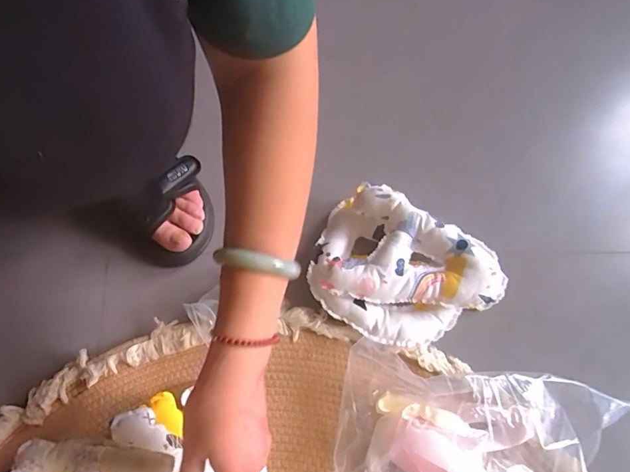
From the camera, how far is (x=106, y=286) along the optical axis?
0.545m

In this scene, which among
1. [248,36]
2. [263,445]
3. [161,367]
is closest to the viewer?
[248,36]

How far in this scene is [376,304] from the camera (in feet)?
1.724

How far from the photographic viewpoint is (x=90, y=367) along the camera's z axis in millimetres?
485

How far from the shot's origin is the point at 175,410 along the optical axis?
0.460 metres

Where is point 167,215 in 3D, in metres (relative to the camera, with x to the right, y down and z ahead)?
(-0.179, -0.021, 0.547)

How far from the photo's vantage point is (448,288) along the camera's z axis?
20.37 inches

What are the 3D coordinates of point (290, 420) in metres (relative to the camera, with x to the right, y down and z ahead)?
(-0.029, 0.212, 0.497)

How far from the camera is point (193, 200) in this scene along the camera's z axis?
1.836 feet

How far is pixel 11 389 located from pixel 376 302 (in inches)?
17.11

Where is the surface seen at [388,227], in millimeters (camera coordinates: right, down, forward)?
(85, -5, 556)

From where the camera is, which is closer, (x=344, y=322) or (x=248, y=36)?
(x=248, y=36)

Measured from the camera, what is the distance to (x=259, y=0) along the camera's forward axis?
0.936 ft

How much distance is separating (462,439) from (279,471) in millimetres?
199

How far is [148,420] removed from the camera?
433mm

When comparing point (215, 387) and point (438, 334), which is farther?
point (438, 334)

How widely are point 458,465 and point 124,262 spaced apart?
0.448 m

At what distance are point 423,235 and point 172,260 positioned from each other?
0.303m

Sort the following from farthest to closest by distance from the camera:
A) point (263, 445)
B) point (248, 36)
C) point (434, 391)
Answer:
point (434, 391), point (263, 445), point (248, 36)

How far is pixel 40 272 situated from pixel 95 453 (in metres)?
0.253

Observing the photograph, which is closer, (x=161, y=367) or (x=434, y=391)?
(x=434, y=391)

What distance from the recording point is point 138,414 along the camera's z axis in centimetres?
43.3

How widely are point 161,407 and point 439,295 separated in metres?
0.327
